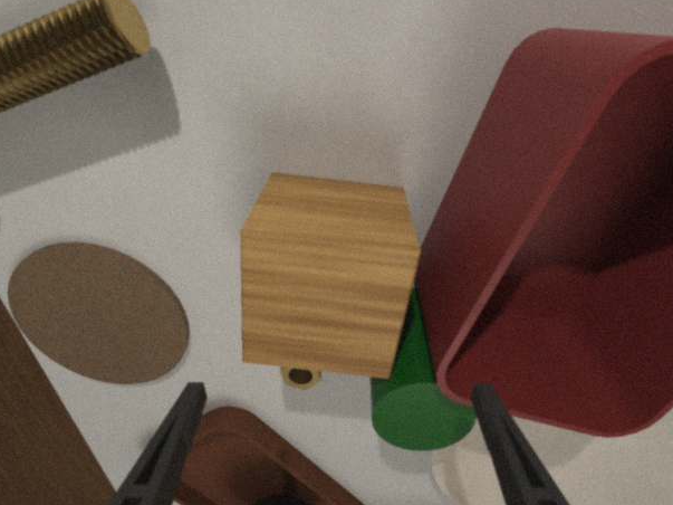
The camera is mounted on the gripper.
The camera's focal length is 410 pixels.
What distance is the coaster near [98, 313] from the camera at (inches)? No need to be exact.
around 8 in
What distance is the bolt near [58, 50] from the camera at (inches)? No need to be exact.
around 5 in
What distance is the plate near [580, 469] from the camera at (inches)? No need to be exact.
around 10 in
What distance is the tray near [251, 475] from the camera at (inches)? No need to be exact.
around 11 in
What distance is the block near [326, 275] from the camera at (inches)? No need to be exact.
around 5 in
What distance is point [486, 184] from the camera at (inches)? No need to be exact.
around 5 in
